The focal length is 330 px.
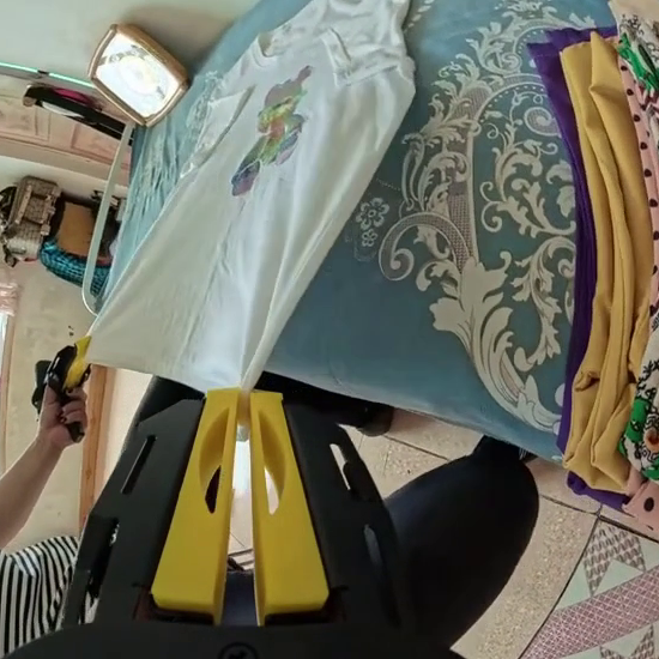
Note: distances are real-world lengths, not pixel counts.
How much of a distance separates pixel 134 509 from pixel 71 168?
2.722 metres

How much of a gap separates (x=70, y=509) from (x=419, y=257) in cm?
423.4

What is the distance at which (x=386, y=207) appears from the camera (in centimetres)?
36.1

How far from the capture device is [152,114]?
1.126 m

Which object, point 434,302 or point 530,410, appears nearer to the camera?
point 530,410

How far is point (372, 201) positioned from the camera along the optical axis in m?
0.375

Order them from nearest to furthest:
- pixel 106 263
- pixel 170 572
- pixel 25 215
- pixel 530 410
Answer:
pixel 170 572 < pixel 530 410 < pixel 25 215 < pixel 106 263

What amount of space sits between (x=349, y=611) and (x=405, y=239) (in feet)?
1.071

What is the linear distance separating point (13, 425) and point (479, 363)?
12.735 ft

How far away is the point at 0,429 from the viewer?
2129mm

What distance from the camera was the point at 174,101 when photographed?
1.018 meters

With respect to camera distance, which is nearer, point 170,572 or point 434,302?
point 170,572

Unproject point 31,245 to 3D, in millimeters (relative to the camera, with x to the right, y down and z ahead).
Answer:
(-2167, -787, 1868)

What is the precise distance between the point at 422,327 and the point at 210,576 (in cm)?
27.4

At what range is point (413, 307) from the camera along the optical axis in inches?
12.16

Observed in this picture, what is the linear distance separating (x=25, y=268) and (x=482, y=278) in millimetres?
3638

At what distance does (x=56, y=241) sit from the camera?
202.4 cm

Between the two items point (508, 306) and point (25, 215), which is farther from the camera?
point (25, 215)

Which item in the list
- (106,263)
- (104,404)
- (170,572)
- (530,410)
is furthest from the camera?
(104,404)

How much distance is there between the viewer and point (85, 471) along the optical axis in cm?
272.7

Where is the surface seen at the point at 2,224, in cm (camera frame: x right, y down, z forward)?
(-229.2, -95.4, 166.7)

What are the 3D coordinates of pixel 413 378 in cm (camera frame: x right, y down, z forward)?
(7.8, 4.1, 30.4)

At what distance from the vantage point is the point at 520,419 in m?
0.243
